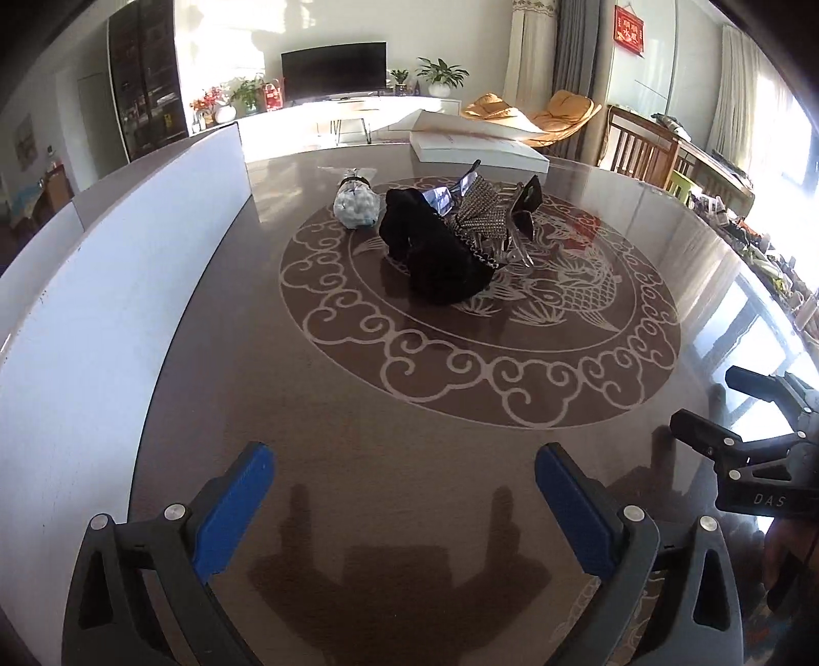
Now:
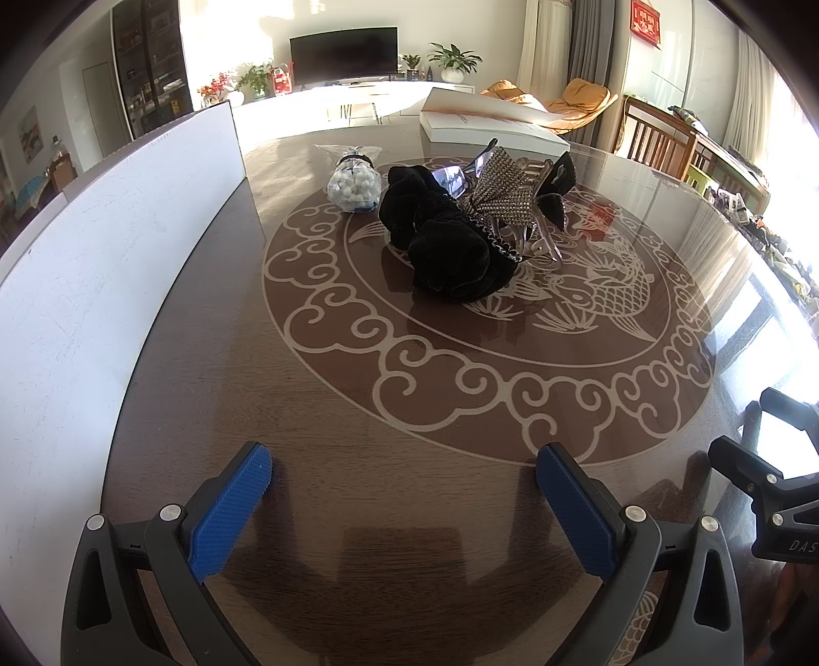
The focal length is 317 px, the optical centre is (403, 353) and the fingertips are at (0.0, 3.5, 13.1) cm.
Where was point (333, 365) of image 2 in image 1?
[346, 353]
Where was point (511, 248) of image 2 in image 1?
[489, 257]
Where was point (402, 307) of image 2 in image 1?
[401, 307]
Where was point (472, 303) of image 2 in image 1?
[458, 303]
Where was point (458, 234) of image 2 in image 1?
[446, 247]
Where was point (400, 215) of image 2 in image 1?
[396, 231]
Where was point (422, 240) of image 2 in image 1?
[416, 252]
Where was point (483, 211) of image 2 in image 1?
[467, 227]
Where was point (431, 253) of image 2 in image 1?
[424, 263]
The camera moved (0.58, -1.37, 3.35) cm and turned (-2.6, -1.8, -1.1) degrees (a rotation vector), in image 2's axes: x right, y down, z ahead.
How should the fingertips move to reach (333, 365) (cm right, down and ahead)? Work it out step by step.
Match in image 1: (346, 353)
Lens distortion: small
With the camera's turn undone = (346, 353) rotated by (2.6, 1.8, 1.1) degrees = (356, 338)
Disparity in y = 338 − 365 = -27 px
Pixels from centre = 338 − 353 = -15 px
Depth = (focal length × move down − pixels from centre × move ahead) ÷ disparity = (317 × (-1.37) − (-15) × 3.35) ÷ (-27) = (-434.29 − (-50.25)) ÷ (-27) = -384.04 ÷ (-27) = 14.2 cm
Right of the camera = (x − centre x) × depth ÷ focal length = (333 − 403) × 14.2 ÷ 317 = -3.1 cm
Down from the camera = (y − centre y) × depth ÷ focal length = (365 − 353) × 14.2 ÷ 317 = 0.5 cm
From the fingertips = (right, down, depth) − fingertips = (-3.1, 0.5, 14.2) − (0.0, 3.5, 13.1) = (-3.1, -3.0, 1.1) cm
Between the fingers? no
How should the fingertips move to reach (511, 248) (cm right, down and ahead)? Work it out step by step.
Match in image 1: (489, 257)
Lens distortion: small
With the camera's turn undone = (489, 257) rotated by (2.6, 1.8, 1.1) degrees = (503, 242)
Disparity in x = 503 − 511 = -8 px, too small to triangulate
Depth by eye ≈ 14.8 cm
Right of the camera ≈ 5.5 cm
Down from the camera ≈ -5.3 cm
From the fingertips = (right, down, depth) − fingertips = (5.5, -5.3, 14.8) − (0.0, 3.5, 13.1) = (5.5, -8.8, 1.7) cm
Between the fingers? no
